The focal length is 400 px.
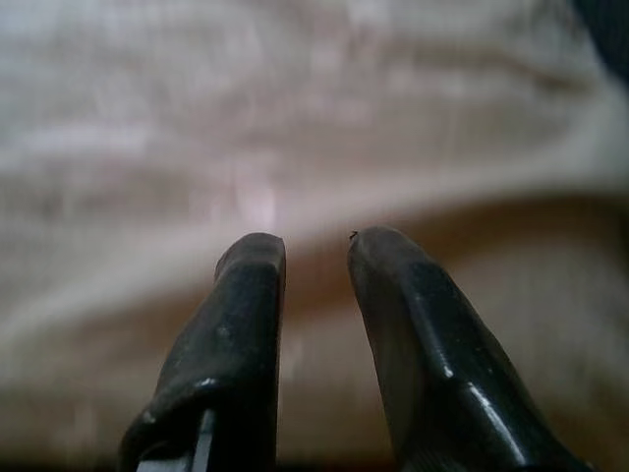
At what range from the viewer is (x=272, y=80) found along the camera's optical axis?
0.17 m

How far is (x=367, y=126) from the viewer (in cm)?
17.2

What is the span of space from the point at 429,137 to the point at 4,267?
0.625 ft

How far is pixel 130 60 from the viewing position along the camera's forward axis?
0.18 metres

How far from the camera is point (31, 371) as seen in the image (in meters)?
0.16

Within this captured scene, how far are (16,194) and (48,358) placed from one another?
0.07 metres

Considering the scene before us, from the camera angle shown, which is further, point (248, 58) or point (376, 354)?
point (248, 58)

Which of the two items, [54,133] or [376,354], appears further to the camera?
[54,133]

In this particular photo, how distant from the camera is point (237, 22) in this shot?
7.08 inches

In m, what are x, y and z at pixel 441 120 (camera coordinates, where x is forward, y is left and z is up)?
(0.171, -0.056, 0.048)

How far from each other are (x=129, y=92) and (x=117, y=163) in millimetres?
34

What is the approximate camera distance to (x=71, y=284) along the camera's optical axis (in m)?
0.16

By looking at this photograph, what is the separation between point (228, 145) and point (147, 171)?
3.6 cm

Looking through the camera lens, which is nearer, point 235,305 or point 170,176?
point 235,305

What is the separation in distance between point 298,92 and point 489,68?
87 mm

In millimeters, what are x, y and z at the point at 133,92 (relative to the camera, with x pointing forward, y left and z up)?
(176, 80, 62)

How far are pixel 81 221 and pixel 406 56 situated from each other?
0.16 m

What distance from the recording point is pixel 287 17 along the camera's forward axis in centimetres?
18.3

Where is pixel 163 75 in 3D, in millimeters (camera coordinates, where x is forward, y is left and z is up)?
(175, 67, 69)

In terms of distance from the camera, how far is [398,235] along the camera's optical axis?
0.09 m

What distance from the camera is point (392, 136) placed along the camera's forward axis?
171mm
